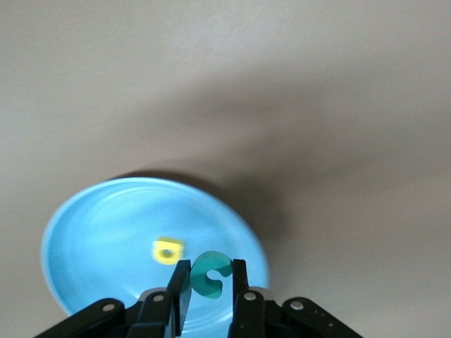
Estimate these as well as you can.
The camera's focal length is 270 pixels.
- How far apart are the fingertips and the blue plate at (106, 240)?
1) 13.2 cm
2) 7.5 cm
- 1)
